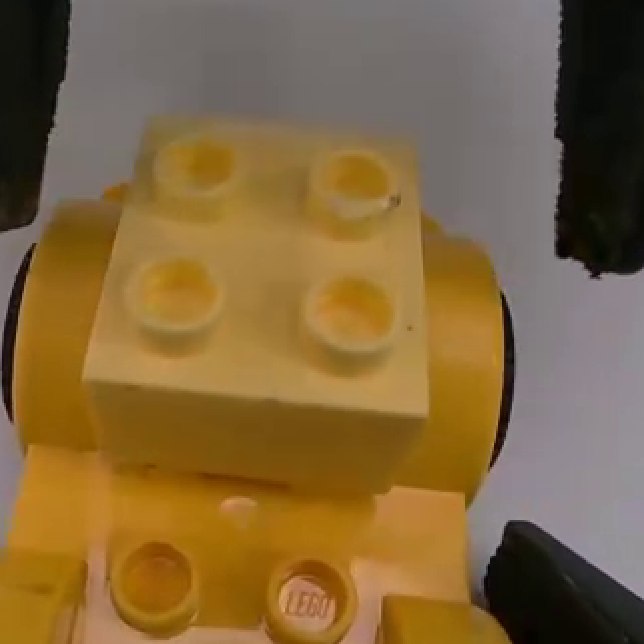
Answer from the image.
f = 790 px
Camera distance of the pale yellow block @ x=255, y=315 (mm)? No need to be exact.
78mm
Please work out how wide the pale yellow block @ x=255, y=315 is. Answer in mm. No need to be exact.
32mm
